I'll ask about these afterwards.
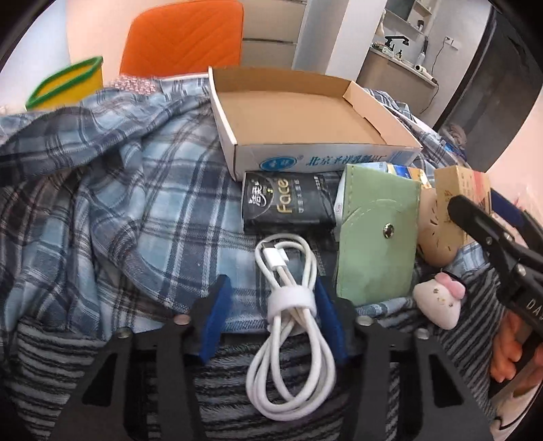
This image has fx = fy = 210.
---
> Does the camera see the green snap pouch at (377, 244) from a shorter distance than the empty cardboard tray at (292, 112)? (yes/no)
yes
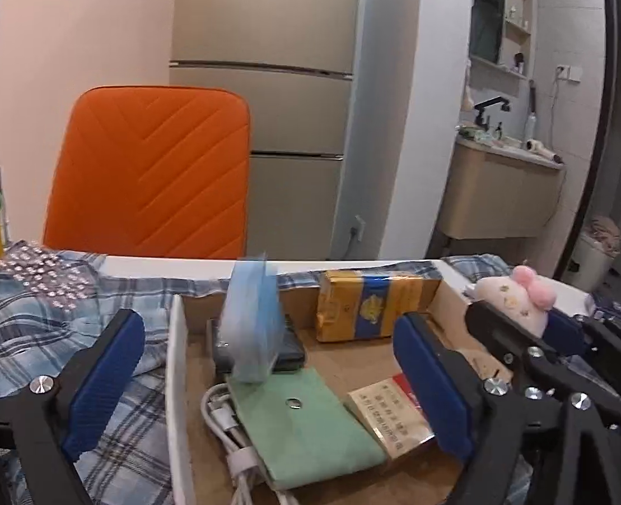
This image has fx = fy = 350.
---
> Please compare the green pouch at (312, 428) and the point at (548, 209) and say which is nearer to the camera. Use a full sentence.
In the comparison between the green pouch at (312, 428) and the point at (548, 209), the closer to the camera is the green pouch at (312, 428).
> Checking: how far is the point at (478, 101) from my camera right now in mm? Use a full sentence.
The picture puts the point at (478, 101) at a depth of 1585 mm.
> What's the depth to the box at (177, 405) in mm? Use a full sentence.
Looking through the camera, the box at (177, 405) is about 163 mm away.
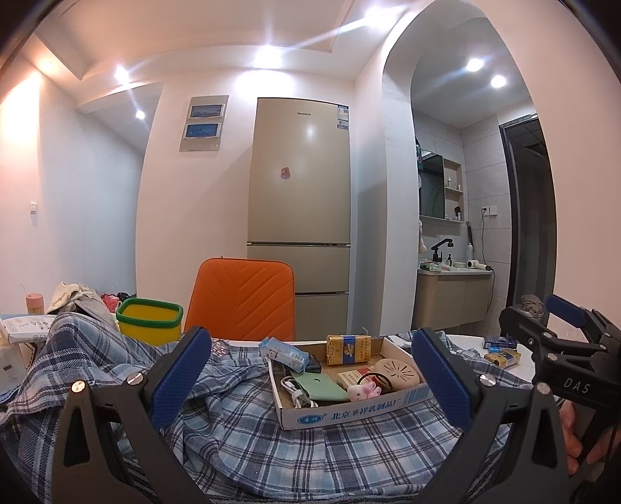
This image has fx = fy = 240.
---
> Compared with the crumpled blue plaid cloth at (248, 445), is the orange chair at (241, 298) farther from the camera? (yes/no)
yes
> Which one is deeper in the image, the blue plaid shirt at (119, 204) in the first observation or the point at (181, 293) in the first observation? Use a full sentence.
Checking the point at (181, 293) in the first observation against the blue plaid shirt at (119, 204) in the first observation, the farther from the camera turns out to be the blue plaid shirt at (119, 204) in the first observation.
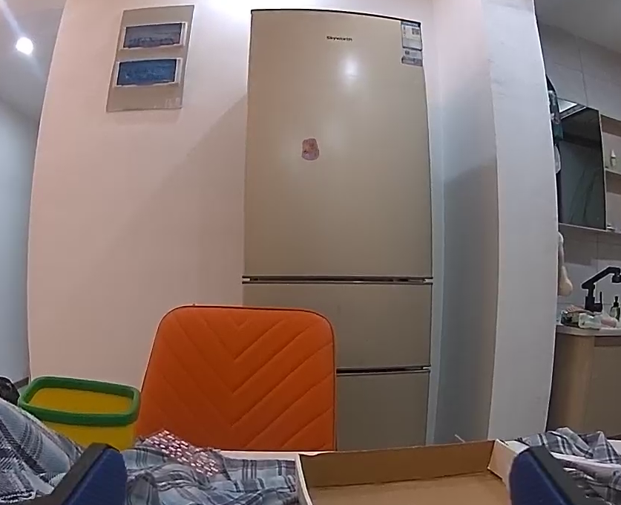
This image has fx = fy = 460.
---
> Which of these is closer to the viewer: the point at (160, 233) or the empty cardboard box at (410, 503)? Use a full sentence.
Comparing the point at (160, 233) with the empty cardboard box at (410, 503), the nearer to the camera is the empty cardboard box at (410, 503).
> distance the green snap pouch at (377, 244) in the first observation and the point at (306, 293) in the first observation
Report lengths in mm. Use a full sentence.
The actual distance between the green snap pouch at (377, 244) in the first observation and the point at (306, 293) in the first observation is close to 61 mm.
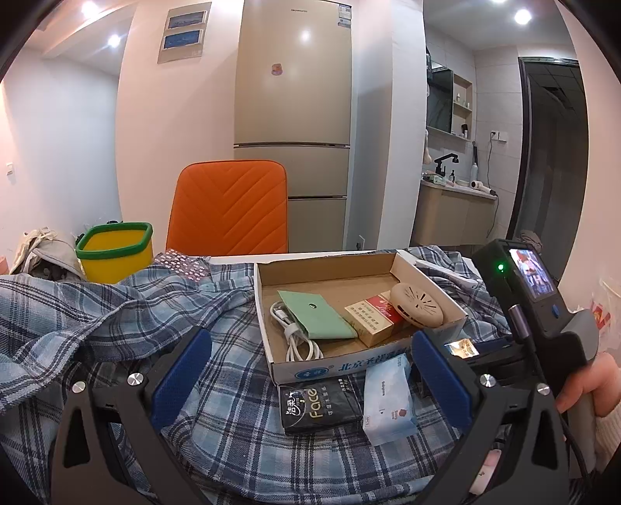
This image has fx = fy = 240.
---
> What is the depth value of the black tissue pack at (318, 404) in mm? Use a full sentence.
The estimated depth of the black tissue pack at (318, 404) from the camera is 166 mm.
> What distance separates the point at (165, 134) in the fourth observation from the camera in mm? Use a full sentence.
The camera is separated from the point at (165, 134) in the fourth observation by 1688 mm.
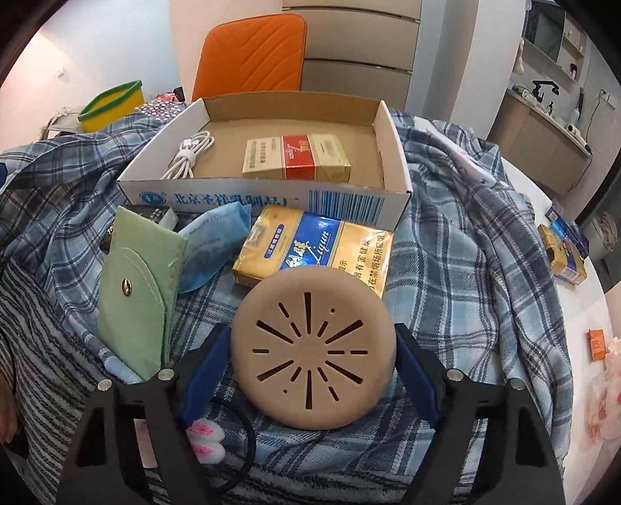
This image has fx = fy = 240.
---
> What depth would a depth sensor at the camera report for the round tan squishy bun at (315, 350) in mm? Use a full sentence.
The picture puts the round tan squishy bun at (315, 350) at a depth of 97 mm.
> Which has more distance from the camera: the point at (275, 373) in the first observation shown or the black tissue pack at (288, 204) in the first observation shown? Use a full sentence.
Of the black tissue pack at (288, 204) in the first observation shown and the point at (275, 373) in the first observation shown, the one farther from the camera is the black tissue pack at (288, 204) in the first observation shown.
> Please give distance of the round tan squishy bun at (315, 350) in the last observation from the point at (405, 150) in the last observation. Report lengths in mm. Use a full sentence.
Going straight from the round tan squishy bun at (315, 350) in the last observation to the point at (405, 150) in the last observation covers 241 mm.
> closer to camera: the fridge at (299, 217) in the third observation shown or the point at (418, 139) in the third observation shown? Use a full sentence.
In the comparison between the fridge at (299, 217) in the third observation shown and the point at (418, 139) in the third observation shown, the closer to the camera is the fridge at (299, 217) in the third observation shown.
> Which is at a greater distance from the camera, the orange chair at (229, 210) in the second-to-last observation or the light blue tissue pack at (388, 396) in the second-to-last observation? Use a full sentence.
In terms of distance to the camera, between the orange chair at (229, 210) in the second-to-last observation and the light blue tissue pack at (388, 396) in the second-to-last observation the larger belongs to the orange chair.
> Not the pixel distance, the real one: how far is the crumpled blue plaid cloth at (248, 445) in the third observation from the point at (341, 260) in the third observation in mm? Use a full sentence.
Going straight from the crumpled blue plaid cloth at (248, 445) in the third observation to the point at (341, 260) in the third observation covers 1045 mm.
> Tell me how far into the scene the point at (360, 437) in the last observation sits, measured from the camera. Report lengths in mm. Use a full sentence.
Seen from the camera, the point at (360, 437) in the last observation lies at a depth of 89 mm.
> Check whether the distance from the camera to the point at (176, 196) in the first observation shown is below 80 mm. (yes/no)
no
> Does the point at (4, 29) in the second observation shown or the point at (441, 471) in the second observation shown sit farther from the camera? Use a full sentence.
Checking the point at (4, 29) in the second observation shown against the point at (441, 471) in the second observation shown, the farther from the camera turns out to be the point at (4, 29) in the second observation shown.
